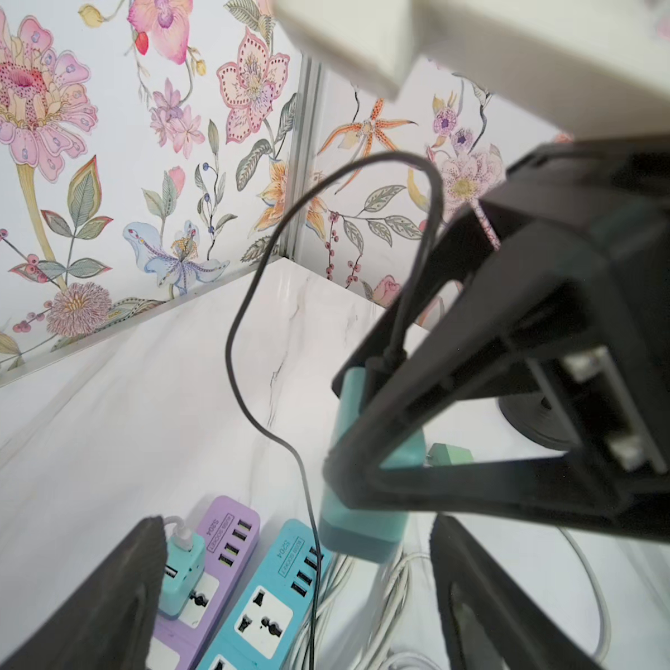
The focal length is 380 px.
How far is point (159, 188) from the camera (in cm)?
56.3
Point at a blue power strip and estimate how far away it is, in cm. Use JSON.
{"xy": [254, 638], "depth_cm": 26.9}
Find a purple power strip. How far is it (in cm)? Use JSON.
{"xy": [228, 526], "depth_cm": 33.1}
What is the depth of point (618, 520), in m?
0.071
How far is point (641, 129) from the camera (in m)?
0.067
